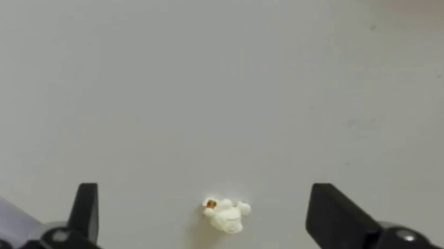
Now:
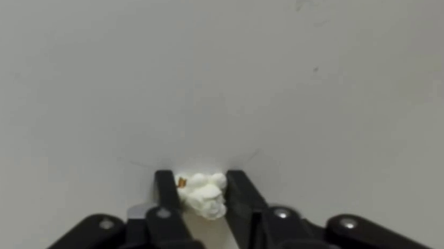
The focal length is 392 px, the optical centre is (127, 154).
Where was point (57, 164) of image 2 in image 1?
[140, 187]
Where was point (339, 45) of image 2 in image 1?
[364, 158]
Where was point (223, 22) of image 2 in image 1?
[290, 126]
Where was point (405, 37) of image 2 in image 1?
[409, 163]
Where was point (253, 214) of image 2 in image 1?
on the gripper
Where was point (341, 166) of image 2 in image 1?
hidden
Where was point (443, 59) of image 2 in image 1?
[429, 182]
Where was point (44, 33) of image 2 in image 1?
[162, 105]
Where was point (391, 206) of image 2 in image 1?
out of view
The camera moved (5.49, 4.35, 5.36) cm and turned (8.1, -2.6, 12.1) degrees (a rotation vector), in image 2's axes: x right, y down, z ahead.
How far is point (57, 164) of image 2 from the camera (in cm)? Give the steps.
Match in image 1: (140, 187)
Lens distortion: small
With the camera's turn undone = (140, 187) rotated by (-8.1, 2.6, -12.1) degrees = (171, 238)
Parallax in x = 171 - 57 = 114 px
Pixels from centre = 171 - 127 = 44 px
Depth = (focal length × move right - pixels from centre × move ahead) / parallax = (392 × 5.49 - 44 × 5.36) / 114 = (2152.08 - 235.84) / 114 = 1916.24 / 114 = 16.8 cm
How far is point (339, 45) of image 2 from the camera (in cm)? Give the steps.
Match in image 1: (364, 158)
Lens distortion: small
With the camera's turn undone = (364, 158) rotated by (-8.1, 2.6, -12.1) degrees = (391, 161)
Parallax in y = 161 - 45 = 116 px
Pixels from centre = 161 - 154 = 7 px
Depth = (focal length × move down - pixels from centre × move ahead) / parallax = (392 × 4.35 - 7 × 5.36) / 116 = (1705.2 - 37.52) / 116 = 1667.68 / 116 = 14.4 cm
